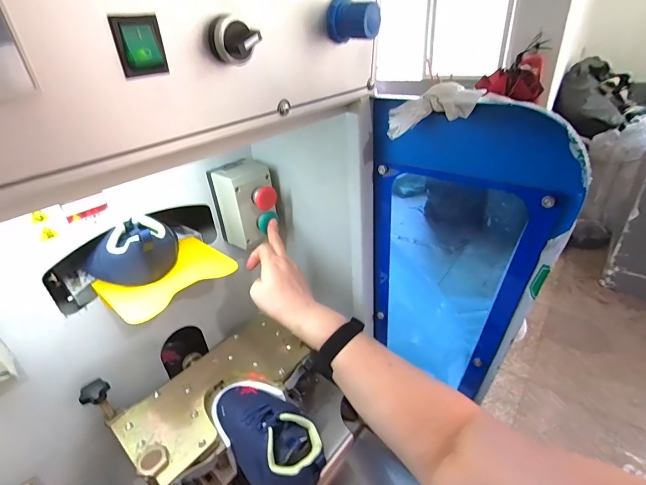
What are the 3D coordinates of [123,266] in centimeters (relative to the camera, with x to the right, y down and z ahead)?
(-24.1, 2.9, 41.8)

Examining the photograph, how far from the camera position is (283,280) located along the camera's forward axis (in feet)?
1.512

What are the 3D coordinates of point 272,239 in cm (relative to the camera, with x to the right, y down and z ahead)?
(-7.7, -0.5, 52.9)

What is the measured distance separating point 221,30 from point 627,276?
261.6 centimetres

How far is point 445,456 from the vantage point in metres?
0.334

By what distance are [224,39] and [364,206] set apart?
273 mm

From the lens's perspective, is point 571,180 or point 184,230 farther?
point 184,230

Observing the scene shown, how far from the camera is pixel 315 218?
55.2cm

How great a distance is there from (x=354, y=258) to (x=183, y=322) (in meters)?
0.321

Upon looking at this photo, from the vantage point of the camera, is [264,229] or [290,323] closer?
[290,323]

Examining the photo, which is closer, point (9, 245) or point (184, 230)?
point (9, 245)

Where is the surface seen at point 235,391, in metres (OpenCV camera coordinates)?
(-0.134, 0.229, 0.530)

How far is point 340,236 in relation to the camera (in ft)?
1.692

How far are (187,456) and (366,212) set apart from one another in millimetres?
394

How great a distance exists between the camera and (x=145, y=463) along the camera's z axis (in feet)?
1.418

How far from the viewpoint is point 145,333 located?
21.07 inches

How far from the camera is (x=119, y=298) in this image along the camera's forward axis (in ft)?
1.397

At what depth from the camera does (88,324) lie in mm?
471

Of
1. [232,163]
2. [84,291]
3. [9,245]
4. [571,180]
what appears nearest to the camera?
[571,180]

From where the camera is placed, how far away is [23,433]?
456mm

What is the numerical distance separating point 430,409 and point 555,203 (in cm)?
23.7

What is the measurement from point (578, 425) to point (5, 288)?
6.435 ft

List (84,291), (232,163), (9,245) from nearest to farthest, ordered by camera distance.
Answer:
1. (9,245)
2. (84,291)
3. (232,163)
